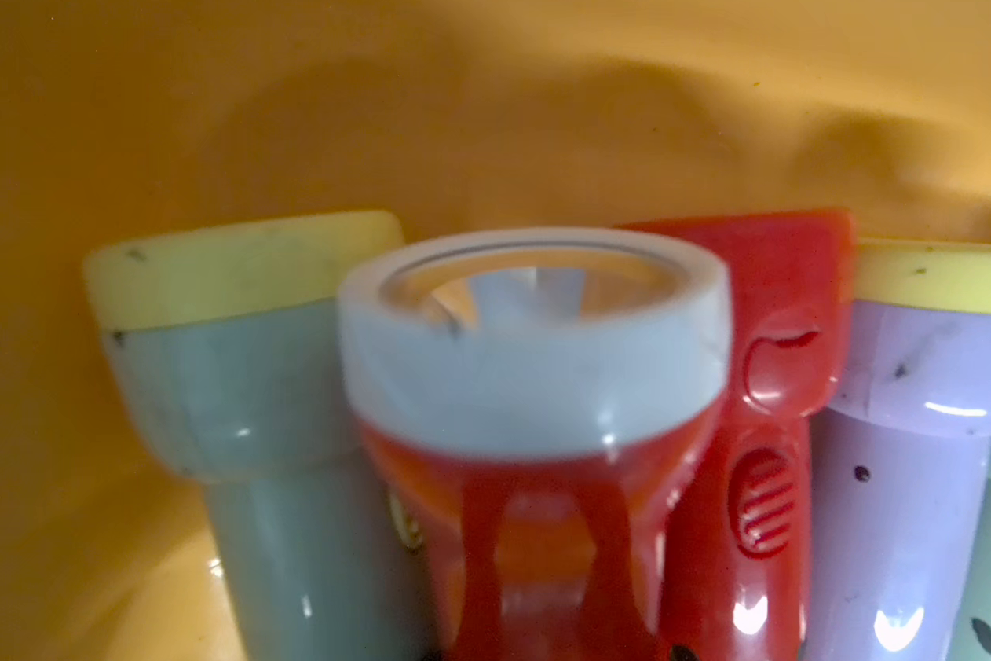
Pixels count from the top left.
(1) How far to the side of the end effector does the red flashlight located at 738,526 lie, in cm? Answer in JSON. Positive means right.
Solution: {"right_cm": 3.1}
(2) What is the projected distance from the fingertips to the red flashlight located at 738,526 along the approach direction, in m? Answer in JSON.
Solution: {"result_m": 0.006}
